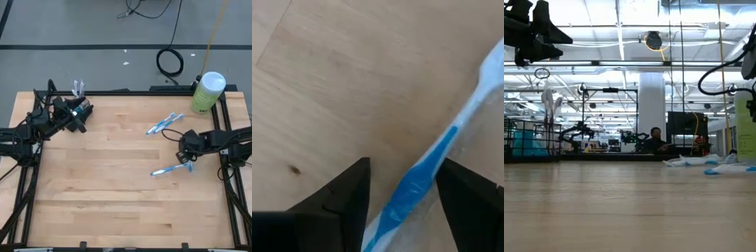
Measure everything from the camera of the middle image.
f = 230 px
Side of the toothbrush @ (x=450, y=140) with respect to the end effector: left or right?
right
